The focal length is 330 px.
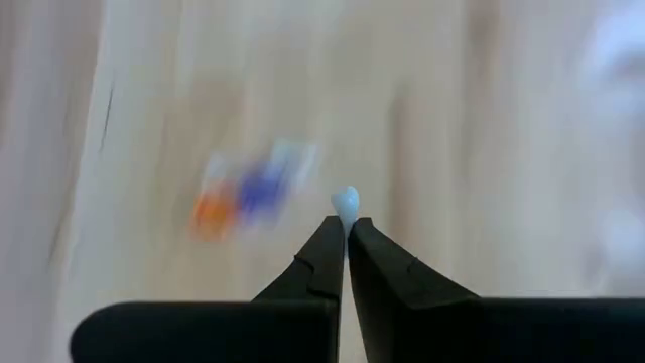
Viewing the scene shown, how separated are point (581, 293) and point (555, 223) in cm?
4.3

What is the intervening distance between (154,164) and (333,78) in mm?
115

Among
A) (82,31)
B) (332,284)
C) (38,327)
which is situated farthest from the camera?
(82,31)

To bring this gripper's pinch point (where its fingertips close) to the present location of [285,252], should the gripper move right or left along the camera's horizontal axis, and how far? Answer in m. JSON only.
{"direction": "left", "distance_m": 0.029}

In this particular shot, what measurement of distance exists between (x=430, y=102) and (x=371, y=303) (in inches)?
6.06

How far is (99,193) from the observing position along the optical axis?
0.180 metres

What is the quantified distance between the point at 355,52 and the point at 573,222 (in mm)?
168

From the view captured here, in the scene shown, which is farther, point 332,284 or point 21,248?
point 21,248

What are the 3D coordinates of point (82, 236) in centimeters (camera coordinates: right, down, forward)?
(-13.0, 3.1, 17.7)

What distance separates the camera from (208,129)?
188mm

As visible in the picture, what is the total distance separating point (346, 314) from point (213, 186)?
10.3 centimetres

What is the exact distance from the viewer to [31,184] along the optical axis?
0.178 metres

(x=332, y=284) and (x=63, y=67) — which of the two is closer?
(x=332, y=284)

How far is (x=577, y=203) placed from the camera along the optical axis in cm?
19.7

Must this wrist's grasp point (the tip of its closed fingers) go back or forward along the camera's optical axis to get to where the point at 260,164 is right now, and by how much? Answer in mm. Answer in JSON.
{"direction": "forward", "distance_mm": 78}

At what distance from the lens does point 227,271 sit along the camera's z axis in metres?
0.180

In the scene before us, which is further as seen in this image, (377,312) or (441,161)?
(441,161)

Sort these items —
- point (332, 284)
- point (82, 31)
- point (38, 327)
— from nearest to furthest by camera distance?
1. point (332, 284)
2. point (38, 327)
3. point (82, 31)

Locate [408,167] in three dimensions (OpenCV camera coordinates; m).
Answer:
(0.053, -0.007, 0.193)

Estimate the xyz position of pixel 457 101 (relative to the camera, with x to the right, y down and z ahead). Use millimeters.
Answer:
(85, -48, 201)

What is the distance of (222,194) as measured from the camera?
0.183m

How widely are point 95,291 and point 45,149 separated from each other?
0.084 m

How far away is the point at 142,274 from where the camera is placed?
17.6 centimetres

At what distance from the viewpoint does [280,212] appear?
0.607 ft

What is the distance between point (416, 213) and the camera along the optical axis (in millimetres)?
190

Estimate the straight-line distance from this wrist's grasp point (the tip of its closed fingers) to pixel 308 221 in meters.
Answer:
0.079

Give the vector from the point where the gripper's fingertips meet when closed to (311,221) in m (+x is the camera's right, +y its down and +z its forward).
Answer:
(-0.015, 0.005, 0.077)
